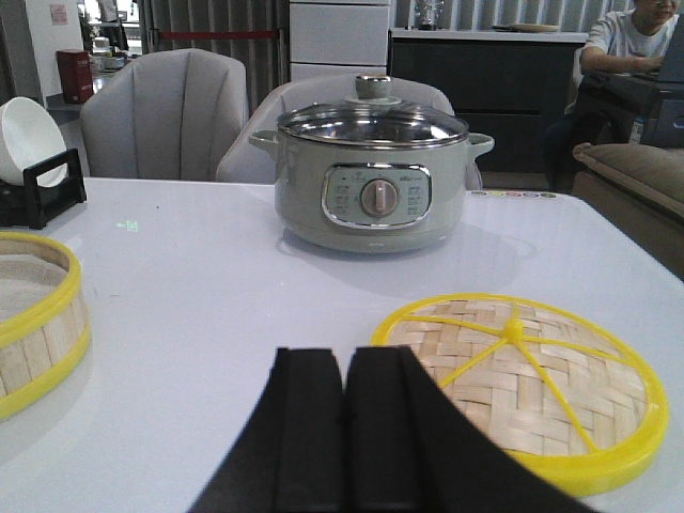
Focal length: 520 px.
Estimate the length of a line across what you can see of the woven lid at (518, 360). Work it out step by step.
True size ≈ 21.5 cm
Opposite edges: (436, 297), (650, 462)
Size in the image = √((650 − 436)² + (462 − 297)²) = 270 px
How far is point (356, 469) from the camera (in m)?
0.083
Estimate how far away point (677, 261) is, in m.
1.186
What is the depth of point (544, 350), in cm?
39.7
